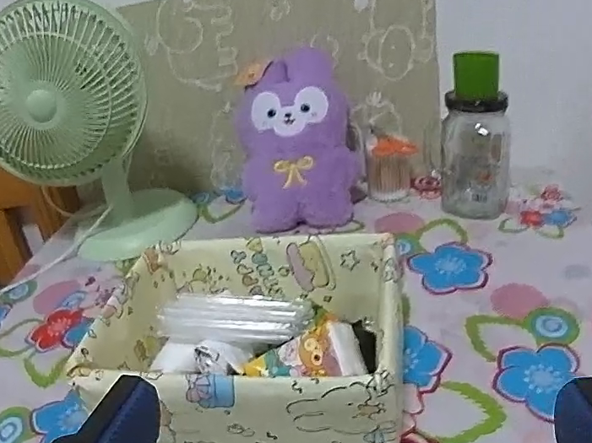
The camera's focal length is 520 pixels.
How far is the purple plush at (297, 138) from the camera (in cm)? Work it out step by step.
Physical size ≈ 12.3 cm
Opposite edges: (242, 144), (346, 134)
Size in pixels = √((346 - 242)² + (144 - 134)²) = 104 px
Depth = focal length × physical size / size in pixels = 520 × 12.3 / 104 = 61.5 cm
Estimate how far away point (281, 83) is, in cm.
59.9
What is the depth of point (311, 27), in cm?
61.9
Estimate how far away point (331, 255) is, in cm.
38.3
